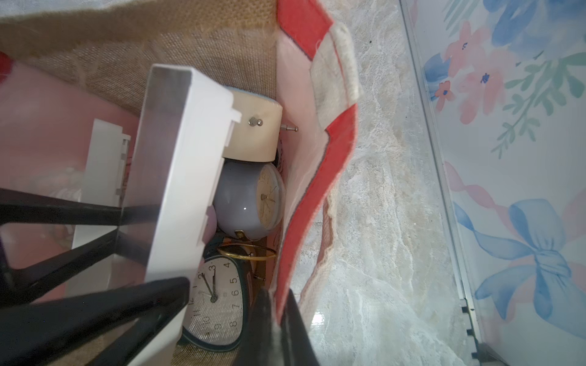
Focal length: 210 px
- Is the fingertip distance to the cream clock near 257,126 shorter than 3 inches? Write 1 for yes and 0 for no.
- 0
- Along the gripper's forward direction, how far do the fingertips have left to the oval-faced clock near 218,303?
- 3.0 inches ahead.
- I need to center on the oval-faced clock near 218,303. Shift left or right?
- Left, judging by the image.
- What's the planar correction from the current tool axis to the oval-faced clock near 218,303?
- It's 2.7 inches left and 4.4 inches down in the gripper's frame.
